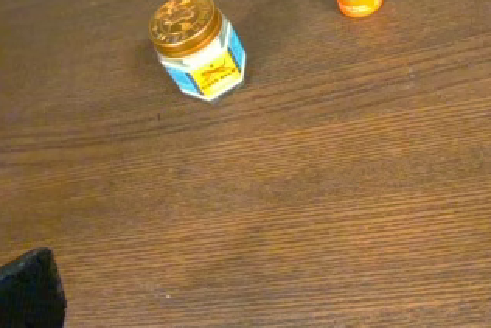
Query: Compared to 4 inches, is the small gold-lidded jar at (193, 34) wider?
Result: No
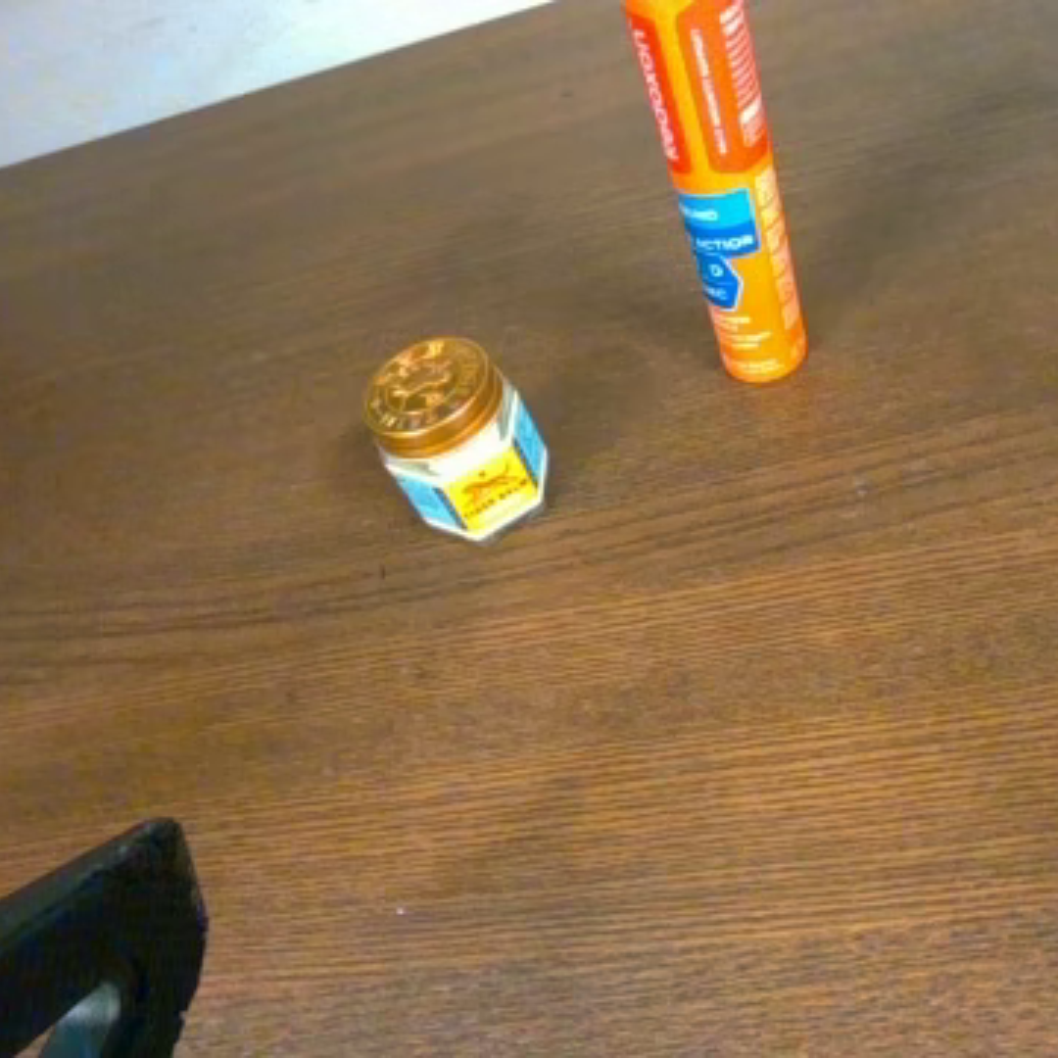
Query: Compared to 3 inches, is the small jar at (448, 415) wider?
Result: No
